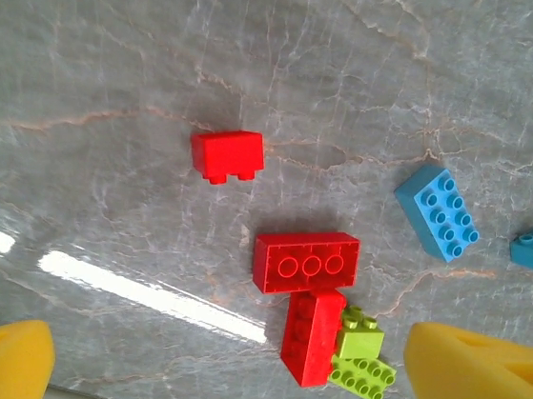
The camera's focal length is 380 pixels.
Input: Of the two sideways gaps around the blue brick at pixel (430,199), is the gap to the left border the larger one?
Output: Yes
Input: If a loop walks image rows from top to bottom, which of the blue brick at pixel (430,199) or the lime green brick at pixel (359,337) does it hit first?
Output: The blue brick
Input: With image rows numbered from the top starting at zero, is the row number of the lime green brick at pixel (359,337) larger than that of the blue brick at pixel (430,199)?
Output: Yes
